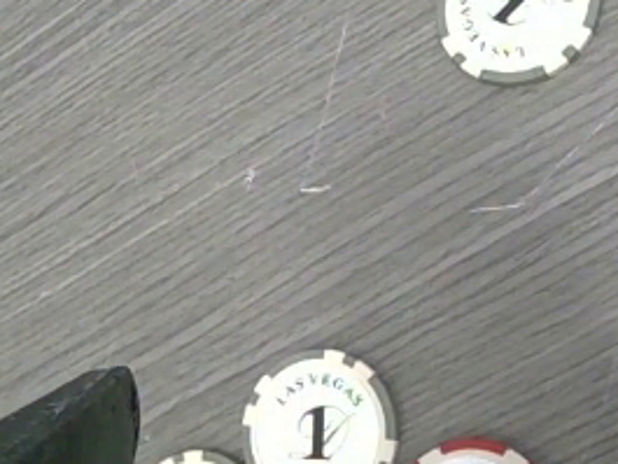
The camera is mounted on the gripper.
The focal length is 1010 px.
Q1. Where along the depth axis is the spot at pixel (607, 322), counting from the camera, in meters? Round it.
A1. 0.22 meters.

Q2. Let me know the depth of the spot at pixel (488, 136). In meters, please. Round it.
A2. 0.24 meters.

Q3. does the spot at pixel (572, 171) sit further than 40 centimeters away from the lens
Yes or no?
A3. No.

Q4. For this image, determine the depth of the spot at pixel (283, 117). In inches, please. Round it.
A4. 10 inches.

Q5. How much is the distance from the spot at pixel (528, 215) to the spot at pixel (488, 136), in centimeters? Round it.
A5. 2 centimeters.

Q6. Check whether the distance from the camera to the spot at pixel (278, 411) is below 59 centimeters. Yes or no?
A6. Yes.

